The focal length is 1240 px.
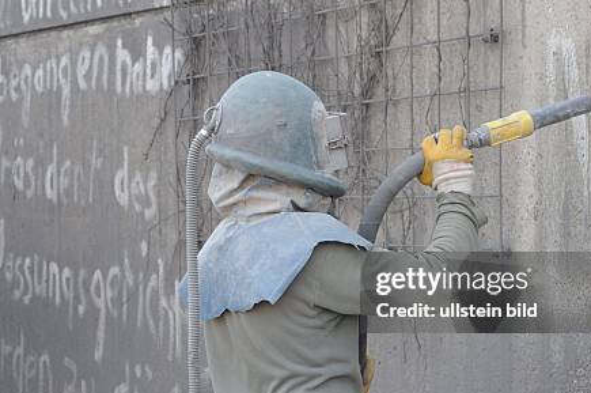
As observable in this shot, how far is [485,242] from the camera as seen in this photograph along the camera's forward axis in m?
4.65

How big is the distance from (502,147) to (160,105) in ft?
7.26

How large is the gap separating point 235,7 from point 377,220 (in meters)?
2.81

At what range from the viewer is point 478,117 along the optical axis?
15.3ft

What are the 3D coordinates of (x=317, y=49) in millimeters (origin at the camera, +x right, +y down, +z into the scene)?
(93, -630, 5319)

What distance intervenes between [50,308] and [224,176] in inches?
167

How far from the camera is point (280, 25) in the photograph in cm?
549

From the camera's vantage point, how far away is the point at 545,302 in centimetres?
444

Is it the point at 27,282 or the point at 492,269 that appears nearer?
the point at 492,269

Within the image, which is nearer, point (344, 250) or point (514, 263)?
point (344, 250)

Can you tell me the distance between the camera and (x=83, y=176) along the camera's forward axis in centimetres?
680

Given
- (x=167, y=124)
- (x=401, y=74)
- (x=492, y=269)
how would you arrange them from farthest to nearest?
(x=167, y=124) → (x=401, y=74) → (x=492, y=269)

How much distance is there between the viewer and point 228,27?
19.0ft

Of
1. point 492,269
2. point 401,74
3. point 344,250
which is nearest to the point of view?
point 344,250

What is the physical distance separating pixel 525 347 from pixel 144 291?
8.18 ft

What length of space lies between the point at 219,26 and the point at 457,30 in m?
1.48

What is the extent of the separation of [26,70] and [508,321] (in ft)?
12.4

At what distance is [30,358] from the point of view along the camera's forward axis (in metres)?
7.24

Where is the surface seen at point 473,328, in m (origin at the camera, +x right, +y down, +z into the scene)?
(0.67, 0.50, 4.67)

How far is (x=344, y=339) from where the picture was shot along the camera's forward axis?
2.95 meters

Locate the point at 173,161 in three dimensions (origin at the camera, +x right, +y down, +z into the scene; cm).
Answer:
(-61, -18, 618)

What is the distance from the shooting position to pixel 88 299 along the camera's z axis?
6.77m

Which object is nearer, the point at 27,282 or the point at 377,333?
the point at 377,333
